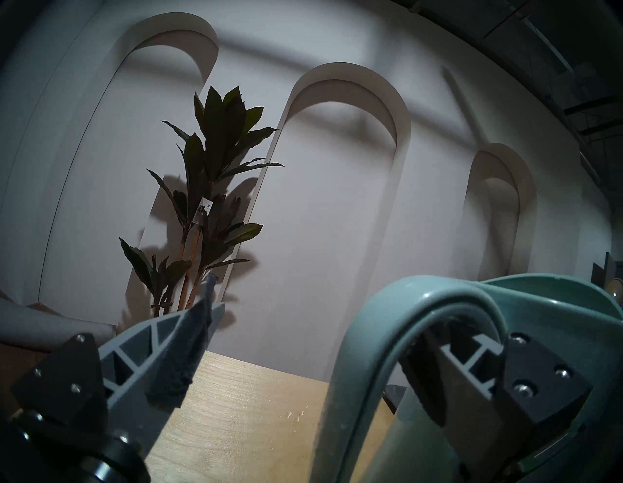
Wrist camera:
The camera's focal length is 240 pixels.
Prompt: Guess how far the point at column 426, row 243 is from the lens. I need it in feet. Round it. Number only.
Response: 5

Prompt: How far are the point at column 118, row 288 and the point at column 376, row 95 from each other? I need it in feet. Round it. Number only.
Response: 7

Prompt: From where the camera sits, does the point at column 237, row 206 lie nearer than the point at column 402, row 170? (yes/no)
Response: yes

